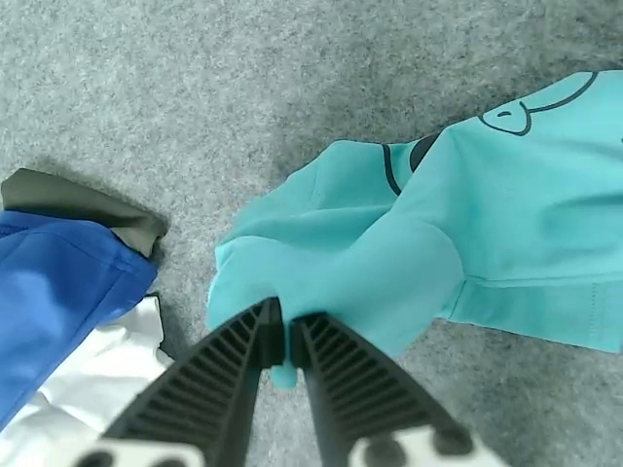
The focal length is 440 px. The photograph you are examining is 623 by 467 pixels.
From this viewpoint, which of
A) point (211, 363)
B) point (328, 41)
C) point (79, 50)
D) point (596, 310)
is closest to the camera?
point (211, 363)

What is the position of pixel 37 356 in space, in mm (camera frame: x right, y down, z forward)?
(-138, 62, 224)

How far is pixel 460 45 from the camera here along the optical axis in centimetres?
26.5

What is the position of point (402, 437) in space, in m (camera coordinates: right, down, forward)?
(0.016, 0.035, 0.077)

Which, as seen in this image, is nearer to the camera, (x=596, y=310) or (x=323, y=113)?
(x=596, y=310)

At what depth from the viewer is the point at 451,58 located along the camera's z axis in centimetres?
26.6

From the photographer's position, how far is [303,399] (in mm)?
283

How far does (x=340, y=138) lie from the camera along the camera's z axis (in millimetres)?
278

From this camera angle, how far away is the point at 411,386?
3.55 inches

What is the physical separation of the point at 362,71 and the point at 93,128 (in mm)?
190

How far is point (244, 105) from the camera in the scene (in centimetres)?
29.0

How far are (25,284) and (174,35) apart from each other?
18.4 cm

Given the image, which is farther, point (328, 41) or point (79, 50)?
point (79, 50)

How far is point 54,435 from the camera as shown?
0.748ft

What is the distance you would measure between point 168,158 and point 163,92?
4.5 centimetres

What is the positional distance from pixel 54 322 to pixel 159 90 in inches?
6.44

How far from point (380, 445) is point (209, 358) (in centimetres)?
4.3

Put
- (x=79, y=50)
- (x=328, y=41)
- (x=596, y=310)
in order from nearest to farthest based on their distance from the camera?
(x=596, y=310) < (x=328, y=41) < (x=79, y=50)

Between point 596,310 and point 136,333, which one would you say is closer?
point 596,310

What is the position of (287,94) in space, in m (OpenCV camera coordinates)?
(-0.014, -0.090, 0.284)

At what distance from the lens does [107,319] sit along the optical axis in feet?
0.825

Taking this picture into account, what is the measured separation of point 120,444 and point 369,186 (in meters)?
0.185

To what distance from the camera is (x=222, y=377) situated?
0.095 m
